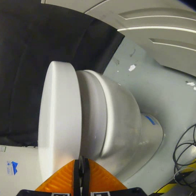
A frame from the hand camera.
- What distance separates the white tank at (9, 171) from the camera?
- About 29.4 cm.
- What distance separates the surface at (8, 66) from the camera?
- About 69.1 cm.
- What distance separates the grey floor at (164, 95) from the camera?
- About 55.4 cm.
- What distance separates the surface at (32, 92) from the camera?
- About 91.4 cm.
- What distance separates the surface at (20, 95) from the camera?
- About 86.3 cm.
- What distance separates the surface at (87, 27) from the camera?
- About 84.4 cm.
